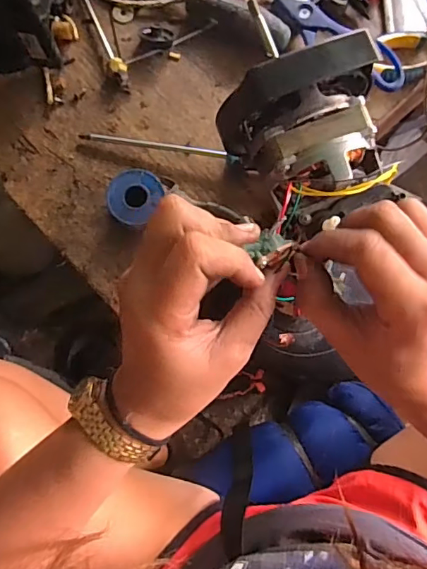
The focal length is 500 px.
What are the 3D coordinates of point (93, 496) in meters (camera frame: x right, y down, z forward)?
(-0.070, 0.125, 0.298)

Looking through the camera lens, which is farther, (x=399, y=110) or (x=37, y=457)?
(x=399, y=110)

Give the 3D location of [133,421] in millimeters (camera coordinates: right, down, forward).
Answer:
(-43, 75, 273)

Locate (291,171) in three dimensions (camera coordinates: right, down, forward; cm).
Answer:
(5.4, -7.6, 33.4)

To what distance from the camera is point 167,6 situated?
537mm

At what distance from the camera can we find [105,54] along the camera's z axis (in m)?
0.53

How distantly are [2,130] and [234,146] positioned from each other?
0.27 meters

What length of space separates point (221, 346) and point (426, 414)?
0.13m

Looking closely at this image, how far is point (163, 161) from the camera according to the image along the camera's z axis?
517mm

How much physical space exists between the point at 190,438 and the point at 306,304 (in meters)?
0.58

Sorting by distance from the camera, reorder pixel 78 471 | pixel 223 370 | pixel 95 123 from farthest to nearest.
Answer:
pixel 95 123 → pixel 78 471 → pixel 223 370

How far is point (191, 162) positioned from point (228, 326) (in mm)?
304

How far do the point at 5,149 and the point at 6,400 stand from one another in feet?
0.83

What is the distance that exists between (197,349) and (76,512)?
0.13 meters

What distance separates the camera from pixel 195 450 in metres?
0.78

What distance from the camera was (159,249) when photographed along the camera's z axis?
22.7 cm

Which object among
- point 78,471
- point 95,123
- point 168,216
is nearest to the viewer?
point 168,216

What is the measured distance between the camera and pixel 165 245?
224 mm

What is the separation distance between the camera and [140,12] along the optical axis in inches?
21.25

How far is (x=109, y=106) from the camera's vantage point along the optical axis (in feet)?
1.73

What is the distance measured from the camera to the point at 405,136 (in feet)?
2.58

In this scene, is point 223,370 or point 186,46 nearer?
point 223,370

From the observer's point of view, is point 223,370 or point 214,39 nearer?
point 223,370
